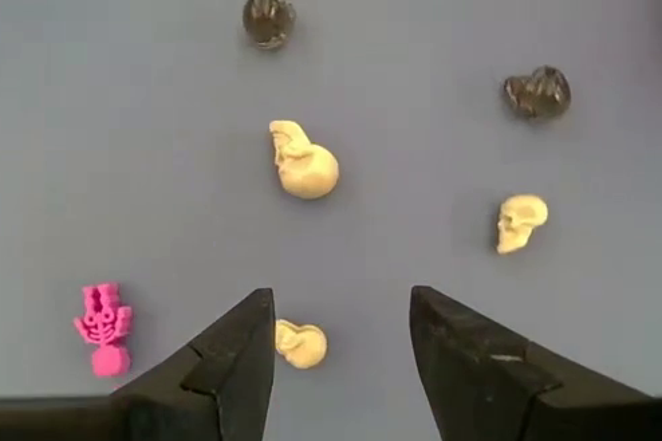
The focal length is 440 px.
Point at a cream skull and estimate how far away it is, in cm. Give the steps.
Location: (523, 215)
Opposite edges: (522, 195), (522, 247)
Size in pixels = 247 - 195 = 52 px
Physical size ≈ 2.0 cm
Depth = focal length * physical size / size in pixels = 440 * 2.0 / 52 = 16.9 cm
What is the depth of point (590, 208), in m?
0.17
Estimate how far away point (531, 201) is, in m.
0.16
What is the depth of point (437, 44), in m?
0.18
